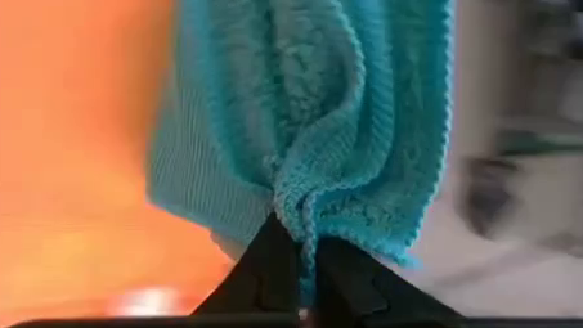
What is the distance between the camera and the spot at pixel 371,241, in meters? No need to be exact. Return JSON. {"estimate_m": 0.10}
Please compute the straight-line distance between the spot at pixel 95,179 and the spot at pixel 326,166. (in meters) No need to be exact. Return JSON. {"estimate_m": 0.10}
Which sits in front relative to the camera, the spot at pixel 326,166 or the spot at pixel 95,179? Return JSON. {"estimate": "spot at pixel 326,166"}
Let me know the depth of the spot at pixel 381,290. (in meters) No need to be exact. Return JSON. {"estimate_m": 0.07}
Of the two, the spot at pixel 319,264 and the spot at pixel 28,310, which one is farther back? Return JSON. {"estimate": "spot at pixel 28,310"}
distance from the spot at pixel 371,241 to the spot at pixel 28,310, in meters? No need to be exact. Return JSON. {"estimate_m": 0.14}
Estimate the distance that separates the spot at pixel 319,264 and the spot at pixel 425,157. (in meters) No need to be exact. Return JSON. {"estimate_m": 0.05}
How far away from the viewer does the spot at pixel 425,157 sit, in meters? No need to be exact. Return JSON. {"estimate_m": 0.11}
